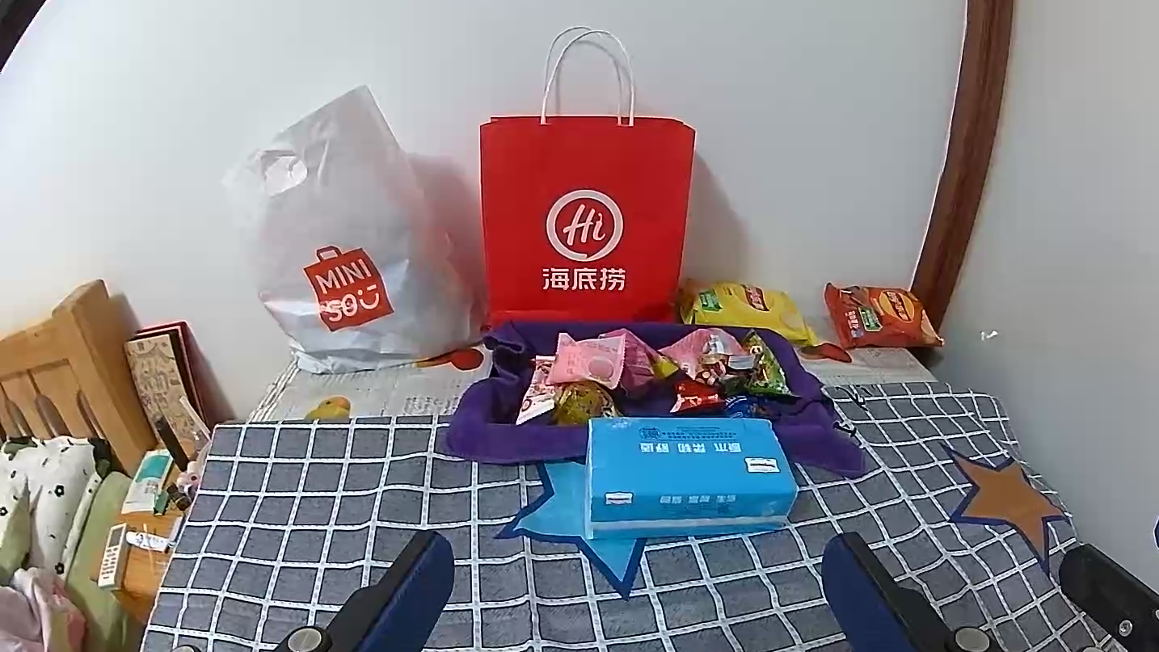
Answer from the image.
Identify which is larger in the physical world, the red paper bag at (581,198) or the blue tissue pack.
red paper bag
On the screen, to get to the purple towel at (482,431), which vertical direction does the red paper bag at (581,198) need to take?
down
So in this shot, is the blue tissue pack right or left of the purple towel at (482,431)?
right
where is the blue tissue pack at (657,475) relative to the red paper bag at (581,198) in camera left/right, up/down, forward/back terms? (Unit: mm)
right 75 / down 273 / back 151
